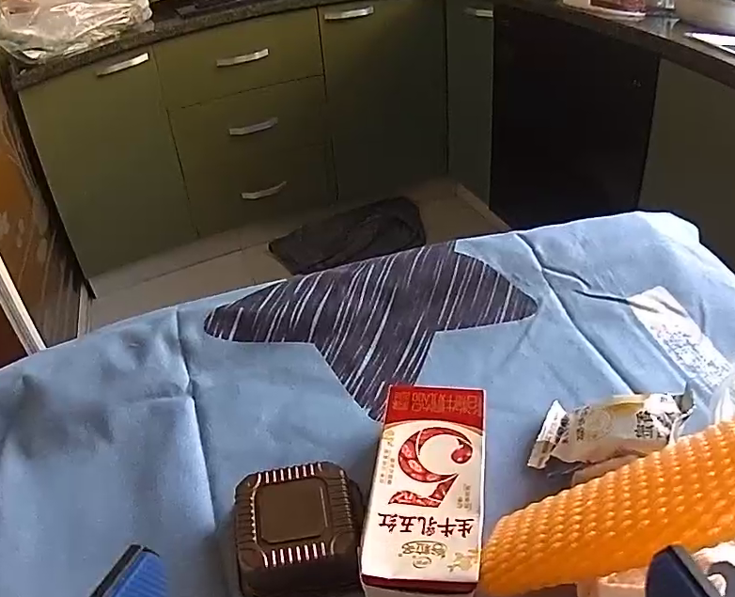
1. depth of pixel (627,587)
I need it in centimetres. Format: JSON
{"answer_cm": 19.5}
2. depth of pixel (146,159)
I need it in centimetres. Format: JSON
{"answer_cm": 157.5}
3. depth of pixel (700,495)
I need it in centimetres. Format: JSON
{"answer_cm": 17.8}
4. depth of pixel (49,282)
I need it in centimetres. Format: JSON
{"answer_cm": 138.0}
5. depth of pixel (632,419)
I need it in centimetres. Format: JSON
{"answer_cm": 25.7}
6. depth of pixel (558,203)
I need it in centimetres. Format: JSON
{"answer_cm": 141.0}
